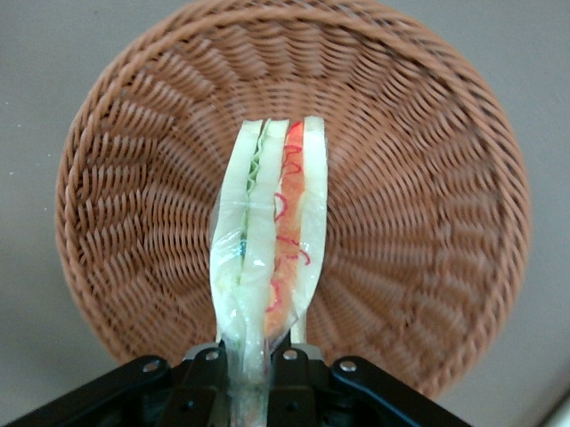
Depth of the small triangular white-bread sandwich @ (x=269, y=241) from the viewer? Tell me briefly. The small triangular white-bread sandwich @ (x=269, y=241) appears at a camera distance of 14.7 cm.
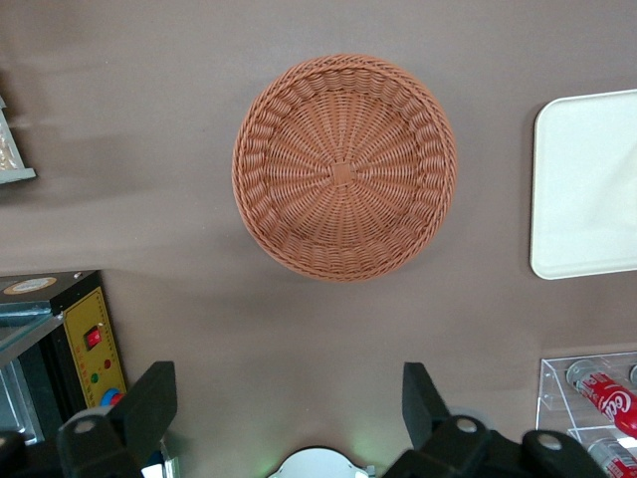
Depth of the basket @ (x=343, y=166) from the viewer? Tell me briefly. The basket @ (x=343, y=166) appears at a camera distance of 53.8 cm.
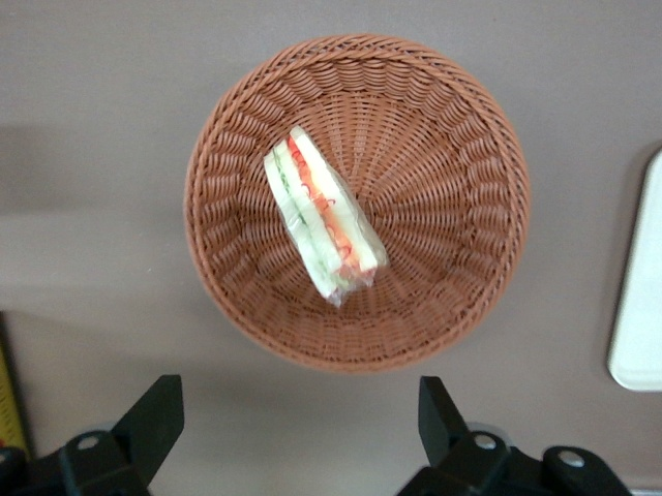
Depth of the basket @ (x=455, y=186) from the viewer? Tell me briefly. The basket @ (x=455, y=186) appears at a camera distance of 36.9 cm.
